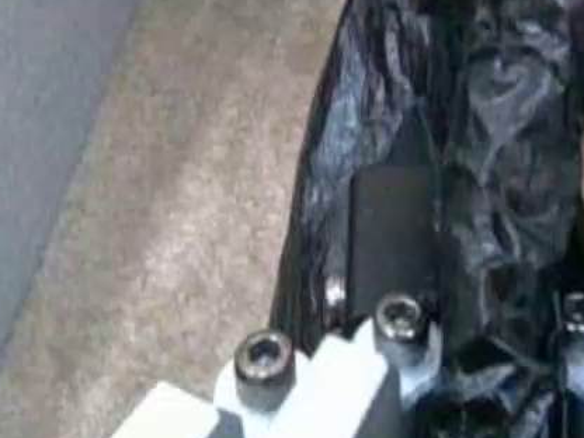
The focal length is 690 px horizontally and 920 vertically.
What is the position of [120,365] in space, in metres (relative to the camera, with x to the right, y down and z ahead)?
(-0.102, 0.066, 0.439)

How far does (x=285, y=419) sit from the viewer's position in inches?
3.36

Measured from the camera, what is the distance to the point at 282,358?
9.6 centimetres

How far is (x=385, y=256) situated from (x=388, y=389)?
26 millimetres

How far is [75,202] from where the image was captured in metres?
0.517

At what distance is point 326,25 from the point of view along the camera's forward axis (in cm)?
63.9

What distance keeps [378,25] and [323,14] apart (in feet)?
1.705

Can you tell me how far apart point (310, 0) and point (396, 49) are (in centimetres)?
54.2

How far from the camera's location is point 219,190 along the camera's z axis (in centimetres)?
51.9

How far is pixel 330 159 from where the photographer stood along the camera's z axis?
0.466 ft

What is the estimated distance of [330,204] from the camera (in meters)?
0.138

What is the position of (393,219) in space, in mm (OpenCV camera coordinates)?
(18, 0, 118)

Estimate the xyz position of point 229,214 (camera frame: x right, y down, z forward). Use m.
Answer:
(-0.043, -0.004, 0.506)

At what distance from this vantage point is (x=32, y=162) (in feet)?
1.487

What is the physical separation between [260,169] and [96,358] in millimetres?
159

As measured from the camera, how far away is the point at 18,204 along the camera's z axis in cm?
44.0
